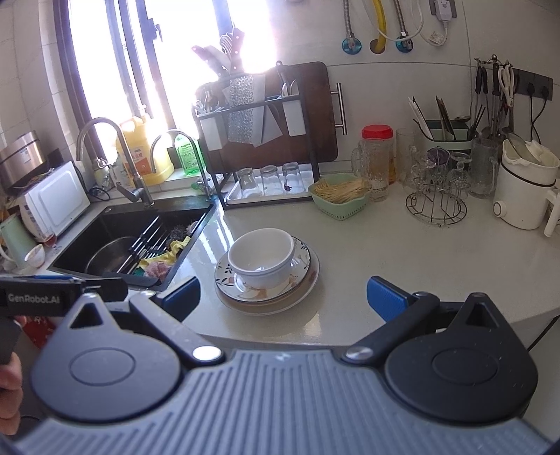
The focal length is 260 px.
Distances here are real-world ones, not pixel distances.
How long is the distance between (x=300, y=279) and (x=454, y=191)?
1.519ft

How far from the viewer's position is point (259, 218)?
705mm

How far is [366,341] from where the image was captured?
0.197 feet

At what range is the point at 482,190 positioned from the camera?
0.565 m

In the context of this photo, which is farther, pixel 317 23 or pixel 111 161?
pixel 111 161

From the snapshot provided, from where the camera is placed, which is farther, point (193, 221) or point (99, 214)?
point (99, 214)

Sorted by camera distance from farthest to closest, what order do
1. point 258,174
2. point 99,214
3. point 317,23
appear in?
point 99,214 > point 258,174 > point 317,23

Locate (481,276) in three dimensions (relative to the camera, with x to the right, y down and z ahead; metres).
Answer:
(0.383, 0.120, 0.385)

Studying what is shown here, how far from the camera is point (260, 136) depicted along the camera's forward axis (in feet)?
2.166

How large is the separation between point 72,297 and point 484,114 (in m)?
0.956

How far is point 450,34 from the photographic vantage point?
50.9 centimetres

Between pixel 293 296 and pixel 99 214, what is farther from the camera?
pixel 99 214

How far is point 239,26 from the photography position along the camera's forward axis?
64.4 cm

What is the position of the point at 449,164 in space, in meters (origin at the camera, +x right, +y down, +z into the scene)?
(0.422, -0.128, 0.555)

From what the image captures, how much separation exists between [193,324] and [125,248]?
783 mm

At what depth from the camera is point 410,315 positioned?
0.235 ft

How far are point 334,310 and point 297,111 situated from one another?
456 millimetres

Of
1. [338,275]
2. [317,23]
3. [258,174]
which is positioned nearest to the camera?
[338,275]

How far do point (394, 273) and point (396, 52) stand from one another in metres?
0.605

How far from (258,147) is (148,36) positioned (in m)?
0.699

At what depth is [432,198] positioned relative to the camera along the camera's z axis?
0.621 m

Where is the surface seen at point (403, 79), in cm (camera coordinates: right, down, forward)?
(35.3, -39.6, 63.0)

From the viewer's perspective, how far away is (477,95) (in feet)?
1.802
